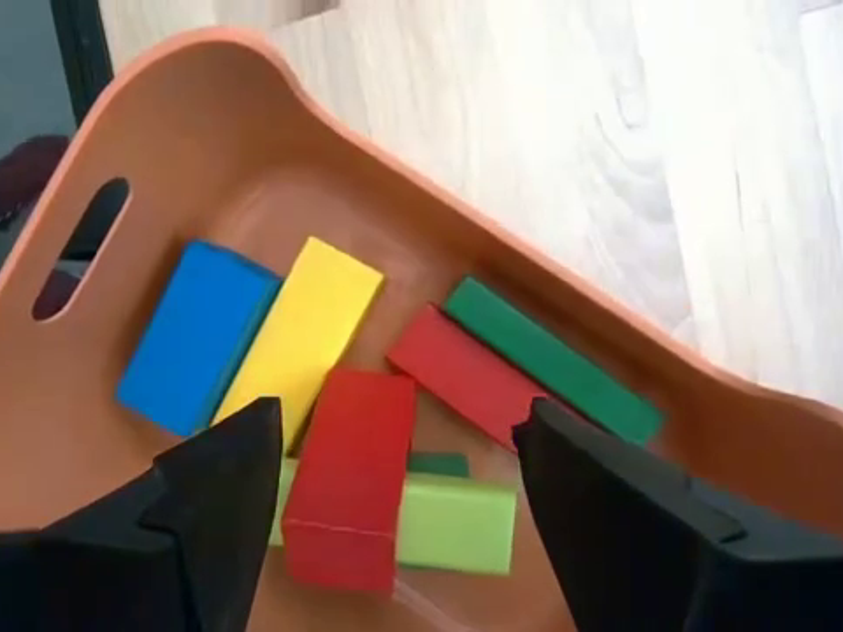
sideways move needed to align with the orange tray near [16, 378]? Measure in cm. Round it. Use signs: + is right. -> -11
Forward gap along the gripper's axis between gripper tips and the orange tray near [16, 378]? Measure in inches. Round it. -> 2
